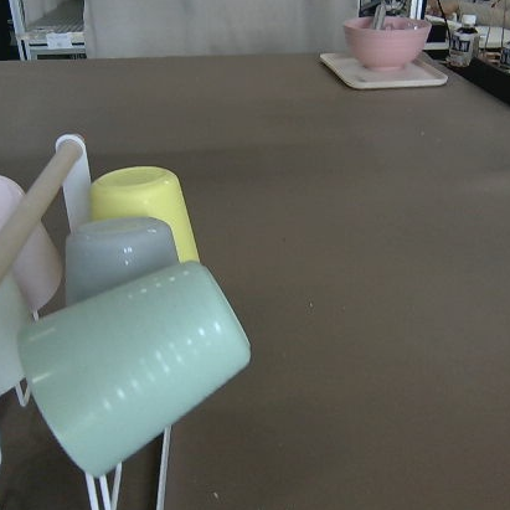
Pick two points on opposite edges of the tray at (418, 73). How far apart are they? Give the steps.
True span ≈ 21.3 cm
Edge pixels: (332, 70), (447, 77)
Span in the image = √((447 - 332)² + (77 - 70)²) = 115 px
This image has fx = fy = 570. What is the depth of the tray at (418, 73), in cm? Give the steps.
Distance = focal length × true span / span in the image = 570 × 21.3 / 115 = 105.6 cm
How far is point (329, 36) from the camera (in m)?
1.29
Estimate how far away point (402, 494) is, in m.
0.33
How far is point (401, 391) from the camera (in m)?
0.40
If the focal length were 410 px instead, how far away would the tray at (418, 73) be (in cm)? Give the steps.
Distance = focal length × true span / span in the image = 410 × 21.3 / 115 = 75.9 cm
